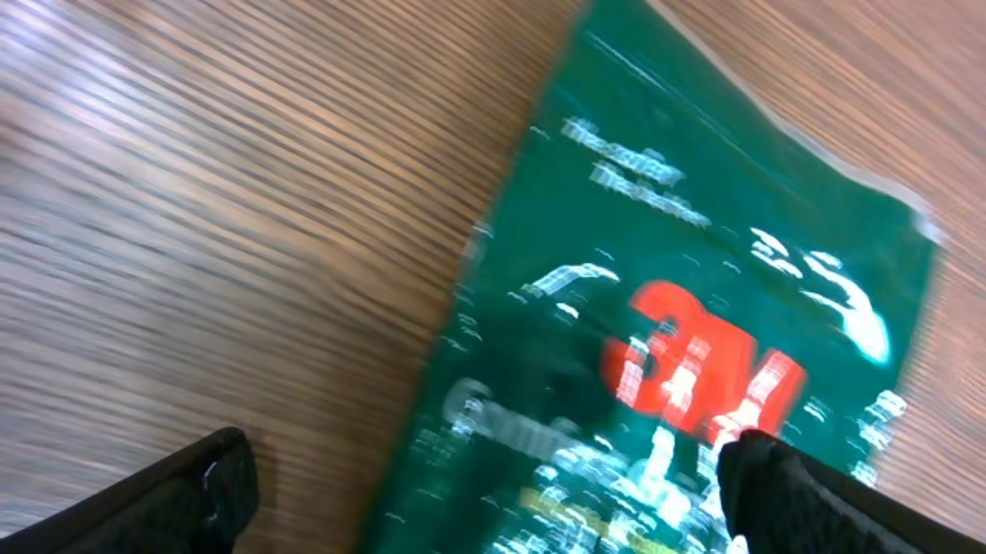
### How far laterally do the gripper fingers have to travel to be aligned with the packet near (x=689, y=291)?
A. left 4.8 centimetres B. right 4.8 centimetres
B.

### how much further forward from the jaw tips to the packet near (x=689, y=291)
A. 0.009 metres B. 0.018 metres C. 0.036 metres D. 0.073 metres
C.

